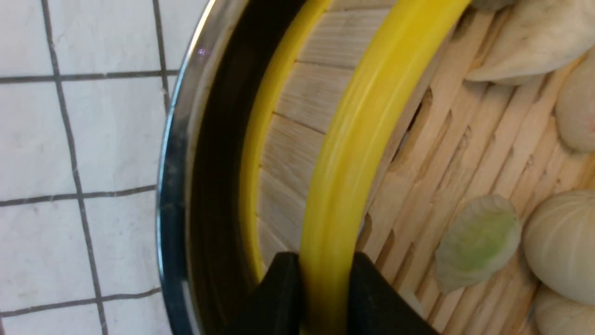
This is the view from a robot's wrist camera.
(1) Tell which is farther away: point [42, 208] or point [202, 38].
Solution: point [42, 208]
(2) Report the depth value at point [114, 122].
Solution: 17.8 centimeters
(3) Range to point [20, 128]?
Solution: 16.7 centimeters
